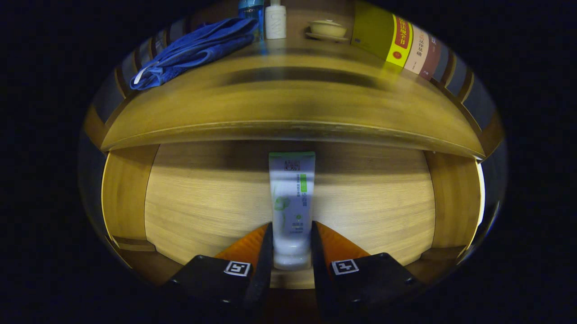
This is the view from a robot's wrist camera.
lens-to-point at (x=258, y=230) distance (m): 0.129
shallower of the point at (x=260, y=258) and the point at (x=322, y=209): point at (x=260, y=258)
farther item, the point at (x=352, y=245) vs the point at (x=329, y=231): point at (x=329, y=231)
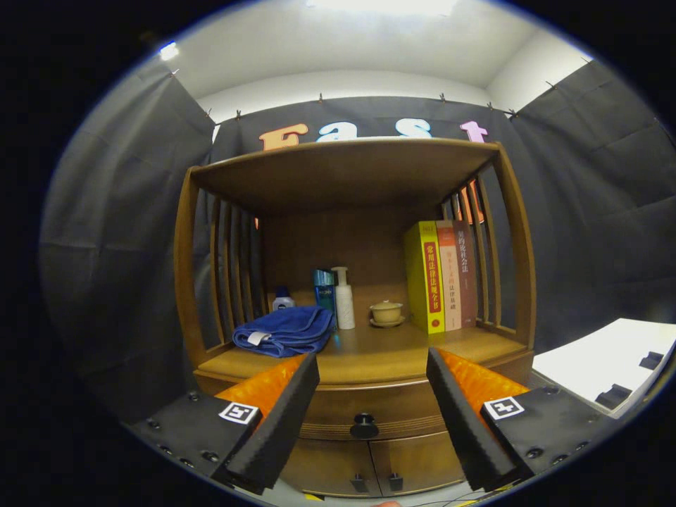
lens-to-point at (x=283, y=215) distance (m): 0.719
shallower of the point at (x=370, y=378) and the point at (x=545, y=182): point at (x=370, y=378)
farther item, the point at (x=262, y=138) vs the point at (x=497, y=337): point at (x=262, y=138)
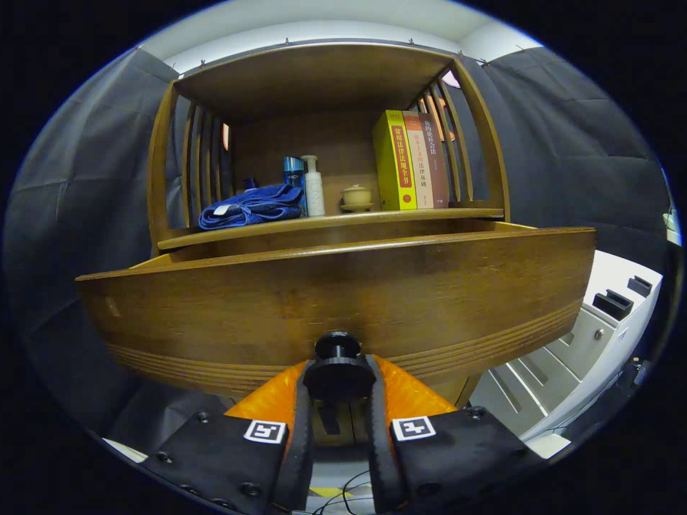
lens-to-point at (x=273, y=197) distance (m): 0.443
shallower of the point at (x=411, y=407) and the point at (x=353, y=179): point at (x=411, y=407)
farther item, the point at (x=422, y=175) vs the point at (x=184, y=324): point at (x=422, y=175)
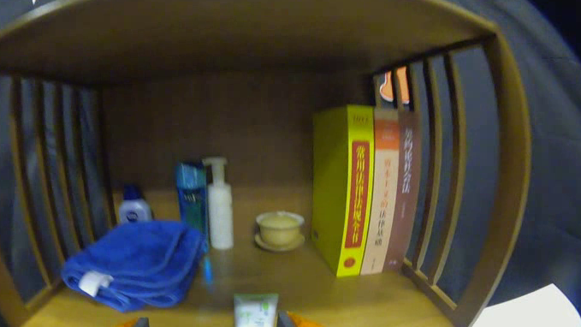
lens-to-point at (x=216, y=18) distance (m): 0.270
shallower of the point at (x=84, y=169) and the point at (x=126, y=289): point at (x=126, y=289)
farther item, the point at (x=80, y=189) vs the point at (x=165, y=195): point at (x=165, y=195)
